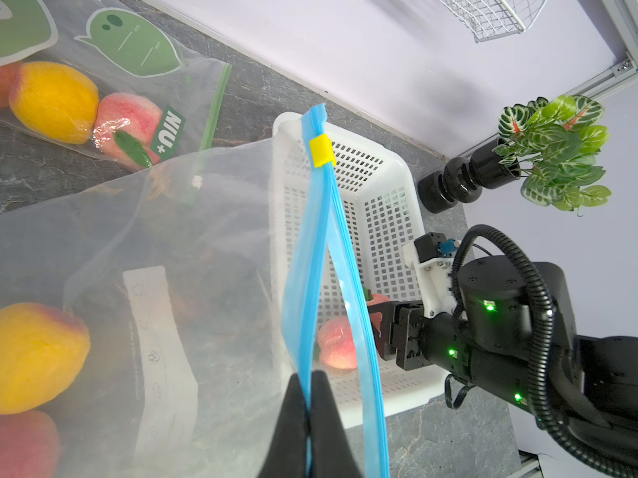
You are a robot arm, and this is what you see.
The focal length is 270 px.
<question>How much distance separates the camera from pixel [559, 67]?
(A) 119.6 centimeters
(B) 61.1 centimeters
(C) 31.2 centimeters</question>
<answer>(B)</answer>
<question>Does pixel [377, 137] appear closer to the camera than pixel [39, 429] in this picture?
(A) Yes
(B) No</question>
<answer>(B)</answer>
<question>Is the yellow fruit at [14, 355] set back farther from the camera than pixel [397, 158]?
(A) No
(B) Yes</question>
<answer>(A)</answer>
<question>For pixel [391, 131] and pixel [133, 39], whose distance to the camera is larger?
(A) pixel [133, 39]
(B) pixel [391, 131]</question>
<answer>(B)</answer>
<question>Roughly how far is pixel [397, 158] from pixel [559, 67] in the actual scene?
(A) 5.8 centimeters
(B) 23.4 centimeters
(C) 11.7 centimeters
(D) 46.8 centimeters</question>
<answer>(D)</answer>
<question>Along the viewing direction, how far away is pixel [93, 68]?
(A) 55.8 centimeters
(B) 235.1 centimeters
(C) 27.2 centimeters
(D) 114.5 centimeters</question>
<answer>(C)</answer>
